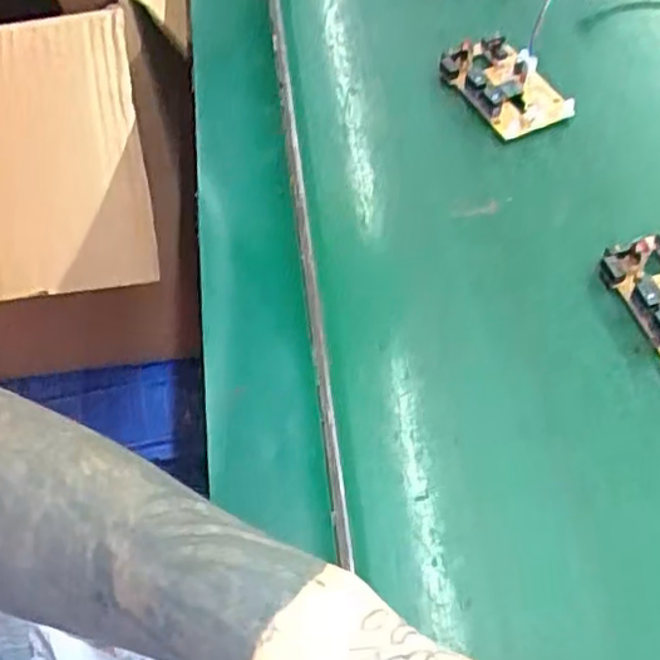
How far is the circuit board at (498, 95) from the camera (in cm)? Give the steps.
Edge pixels: (462, 41), (550, 127)
Real size ≈ 7.0 cm
Size in pixels = sqrt((550 - 462)^2 + (127 - 41)^2) = 123 px
Focal length ≈ 780 px
Distance = focal length * real size / size in pixels = 780 * 7.0 / 123 = 44.4 cm
